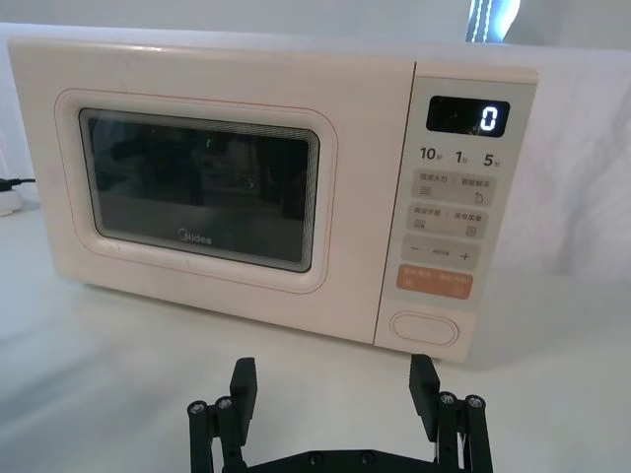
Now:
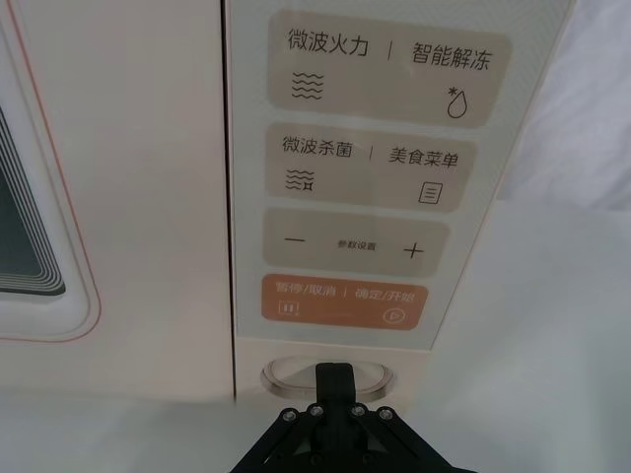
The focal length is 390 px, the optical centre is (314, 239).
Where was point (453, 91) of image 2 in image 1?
[477, 193]
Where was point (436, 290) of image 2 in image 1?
[477, 277]
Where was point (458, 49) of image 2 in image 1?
[477, 180]
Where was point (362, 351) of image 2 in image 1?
[442, 310]
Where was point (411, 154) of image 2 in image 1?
[462, 215]
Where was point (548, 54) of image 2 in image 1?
[510, 183]
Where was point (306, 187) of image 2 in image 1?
[421, 226]
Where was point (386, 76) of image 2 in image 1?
[453, 188]
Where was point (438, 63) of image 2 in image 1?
[471, 184]
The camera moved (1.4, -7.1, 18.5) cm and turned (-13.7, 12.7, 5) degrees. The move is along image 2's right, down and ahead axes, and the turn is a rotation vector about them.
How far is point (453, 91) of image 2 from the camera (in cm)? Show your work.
Same point in image 1: (477, 193)
Lens distortion: small
Corrected for the turn = (477, 193) rotated by (13.7, -12.7, -5) degrees = (381, 89)
Disparity in x = 381 - 453 = -72 px
Pixels from centre = 381 - 314 = 67 px
Depth = (focal length * move right - pixels from centre * move ahead) / disparity = (390 * 1.4 - 67 * 18.5) / (-72) = (546 - 1239.5) / (-72) = -693.5 / (-72) = 9.6 cm
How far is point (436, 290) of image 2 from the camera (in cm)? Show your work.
Same point in image 1: (477, 277)
Lens distortion: small
Corrected for the turn = (477, 277) rotated by (13.7, -12.7, -5) degrees = (382, 174)
Disparity in y = 174 - 290 = -116 px
Pixels from centre = 174 - 239 = -65 px
Depth = (focal length * move down - pixels from centre * move ahead) / disparity = (390 * (-7.1) - (-65) * 18.5) / (-116) = (-2769 - (-1202.5)) / (-116) = -1566.5 / (-116) = 13.5 cm
